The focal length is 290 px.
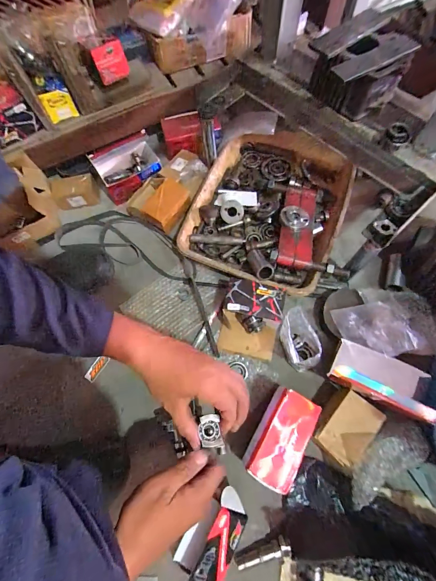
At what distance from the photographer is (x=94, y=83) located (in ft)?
1.807

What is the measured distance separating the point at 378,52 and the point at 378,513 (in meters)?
0.620

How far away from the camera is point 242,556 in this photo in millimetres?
406

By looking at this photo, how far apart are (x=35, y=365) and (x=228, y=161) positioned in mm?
569

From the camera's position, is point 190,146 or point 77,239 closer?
point 77,239

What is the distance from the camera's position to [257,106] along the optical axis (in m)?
0.642

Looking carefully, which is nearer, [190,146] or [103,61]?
[103,61]

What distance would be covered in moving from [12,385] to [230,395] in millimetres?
385

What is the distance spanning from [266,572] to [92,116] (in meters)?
0.842

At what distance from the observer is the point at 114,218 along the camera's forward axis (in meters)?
0.628

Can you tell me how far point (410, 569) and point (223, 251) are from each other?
20.39 inches

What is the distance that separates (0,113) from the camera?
0.505 m

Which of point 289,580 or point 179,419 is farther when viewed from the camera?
point 289,580

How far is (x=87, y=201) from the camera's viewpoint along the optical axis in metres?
0.634

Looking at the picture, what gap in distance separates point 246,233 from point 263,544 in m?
0.516

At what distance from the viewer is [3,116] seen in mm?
511

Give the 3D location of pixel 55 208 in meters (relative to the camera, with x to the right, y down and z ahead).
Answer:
(-0.348, -0.175, 0.614)

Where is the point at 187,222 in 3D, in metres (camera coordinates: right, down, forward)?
(-0.060, -0.137, 0.572)

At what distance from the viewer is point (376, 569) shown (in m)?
0.336

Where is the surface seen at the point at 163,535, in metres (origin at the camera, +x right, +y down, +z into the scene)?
(-0.057, 0.257, 0.300)

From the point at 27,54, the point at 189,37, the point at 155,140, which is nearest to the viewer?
the point at 27,54

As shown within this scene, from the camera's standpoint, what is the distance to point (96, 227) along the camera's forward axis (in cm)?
62.5

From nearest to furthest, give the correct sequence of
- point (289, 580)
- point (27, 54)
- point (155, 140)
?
point (289, 580)
point (27, 54)
point (155, 140)
